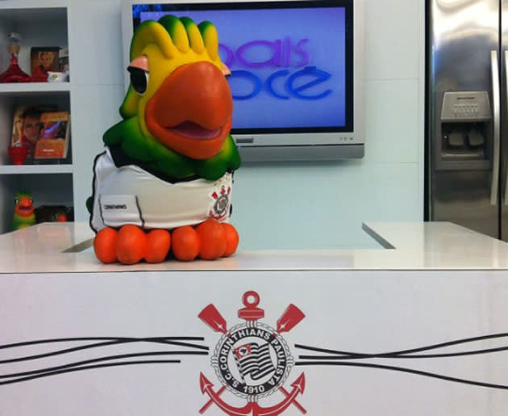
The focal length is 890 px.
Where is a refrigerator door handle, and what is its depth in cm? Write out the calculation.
Position in the image: (495, 128)
Edge pixels: (495, 52), (495, 203)
Span in the image = 203 − 52 = 151 px
True span ≈ 68.9 cm
Distance from the camera = focal length × true span ÷ span in the image = 890 × 68.9 ÷ 151 = 406.1 cm
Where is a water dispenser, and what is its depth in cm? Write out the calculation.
Position in the image: (464, 132)
Edge pixels: (461, 169), (468, 91)
Span in the image = √((468 − 461)² + (169 − 91)²) = 78 px
True span ≈ 36.1 cm
Distance from the camera = focal length × true span ÷ span in the image = 890 × 36.1 ÷ 78 = 411.9 cm
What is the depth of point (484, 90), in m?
4.087
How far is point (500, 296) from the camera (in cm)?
233.9
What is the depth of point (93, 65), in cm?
425.6
